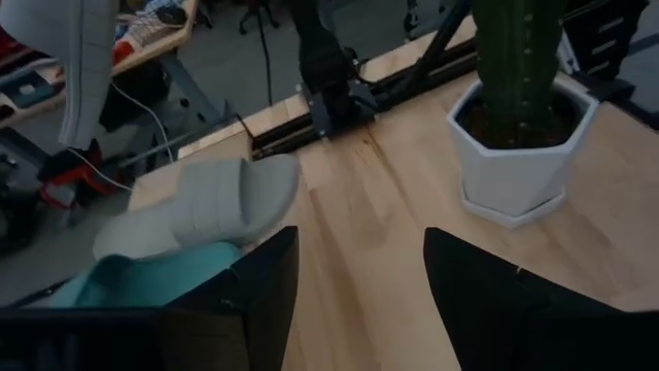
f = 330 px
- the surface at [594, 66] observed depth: 675 millimetres.
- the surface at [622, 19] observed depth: 621 millimetres.
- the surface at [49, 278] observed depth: 2115 millimetres.
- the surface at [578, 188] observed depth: 428 millimetres.
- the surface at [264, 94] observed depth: 2516 millimetres.
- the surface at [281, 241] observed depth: 94 millimetres.
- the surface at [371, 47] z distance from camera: 2353 millimetres.
